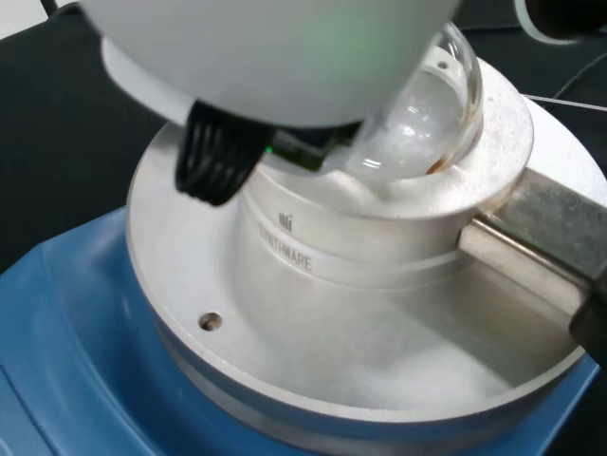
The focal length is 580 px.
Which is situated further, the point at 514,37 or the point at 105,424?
the point at 514,37

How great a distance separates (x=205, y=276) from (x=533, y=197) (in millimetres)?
84

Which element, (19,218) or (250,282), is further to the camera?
(19,218)

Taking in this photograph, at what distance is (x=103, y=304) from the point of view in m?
0.181

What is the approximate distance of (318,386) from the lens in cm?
13.1

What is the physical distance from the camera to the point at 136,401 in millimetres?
159

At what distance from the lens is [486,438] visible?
150 millimetres

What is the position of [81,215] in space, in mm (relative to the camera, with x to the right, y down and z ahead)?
(-110, -7, 287)

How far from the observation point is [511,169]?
13.9 cm

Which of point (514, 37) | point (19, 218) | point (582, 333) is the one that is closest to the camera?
point (582, 333)

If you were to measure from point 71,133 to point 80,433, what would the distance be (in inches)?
8.42

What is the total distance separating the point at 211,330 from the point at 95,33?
1.048ft

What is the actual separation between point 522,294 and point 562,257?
0.023 meters

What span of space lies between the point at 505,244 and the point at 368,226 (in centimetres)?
3.2

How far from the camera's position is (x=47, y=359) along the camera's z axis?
0.169 metres

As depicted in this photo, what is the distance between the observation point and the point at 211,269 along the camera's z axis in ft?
0.501

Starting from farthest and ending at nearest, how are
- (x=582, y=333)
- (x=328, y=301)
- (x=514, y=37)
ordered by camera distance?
1. (x=514, y=37)
2. (x=328, y=301)
3. (x=582, y=333)

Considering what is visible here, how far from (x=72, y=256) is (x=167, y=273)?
58 mm

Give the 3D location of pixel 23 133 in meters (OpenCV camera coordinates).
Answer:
(-0.158, -0.053, 0.327)

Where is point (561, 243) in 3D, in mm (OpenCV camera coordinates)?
(57, 3, 130)

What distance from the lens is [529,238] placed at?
13.1 cm

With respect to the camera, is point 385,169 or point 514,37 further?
point 514,37

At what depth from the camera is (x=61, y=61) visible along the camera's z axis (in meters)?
0.373
